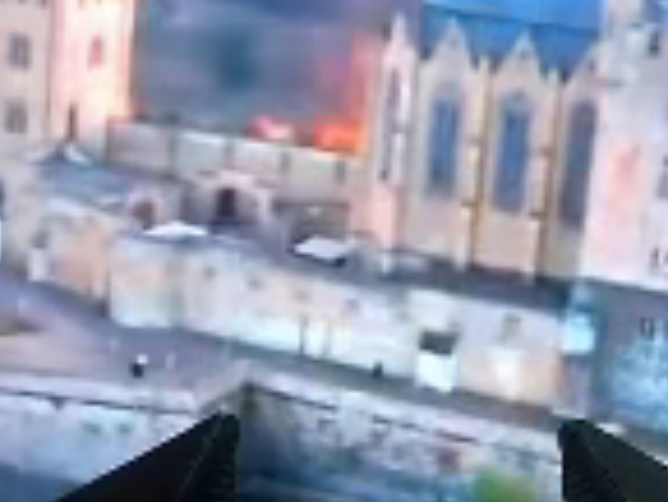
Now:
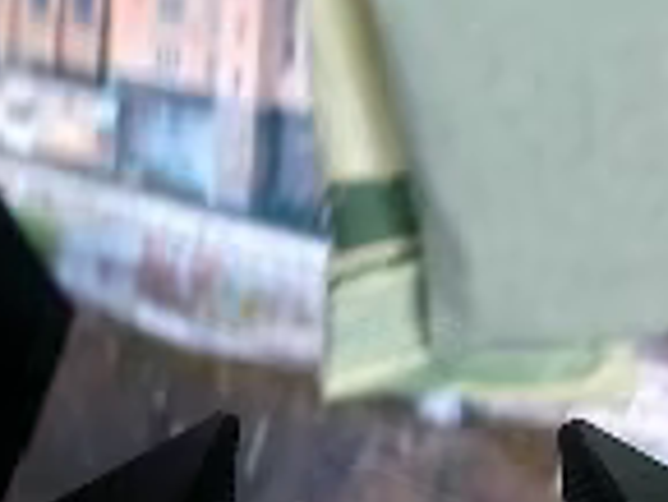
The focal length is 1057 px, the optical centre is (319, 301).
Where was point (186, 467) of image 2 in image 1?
on the gripper
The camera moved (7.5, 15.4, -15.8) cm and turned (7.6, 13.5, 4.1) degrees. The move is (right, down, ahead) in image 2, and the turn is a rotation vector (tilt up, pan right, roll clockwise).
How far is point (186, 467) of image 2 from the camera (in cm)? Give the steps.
Same point in image 1: it moves with the camera, so can't triangulate
Depth by eye ≈ 15.1 cm
